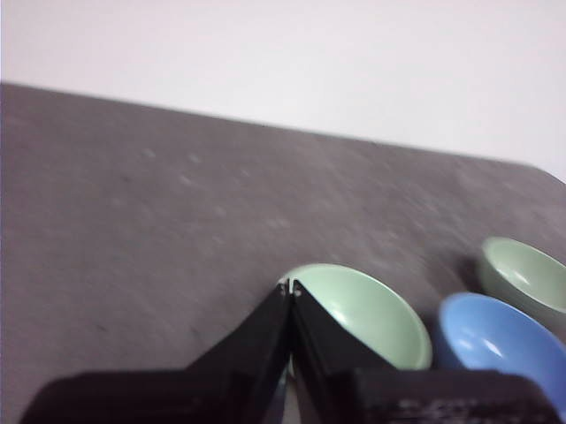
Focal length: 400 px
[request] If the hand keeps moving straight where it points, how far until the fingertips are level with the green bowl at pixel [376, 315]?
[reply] 22.4 centimetres
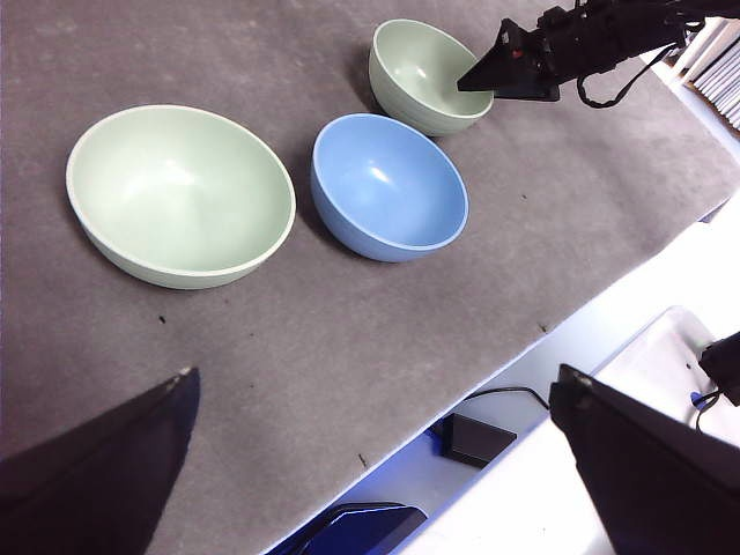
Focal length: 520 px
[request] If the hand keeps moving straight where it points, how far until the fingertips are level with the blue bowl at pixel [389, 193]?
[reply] 36.5 centimetres
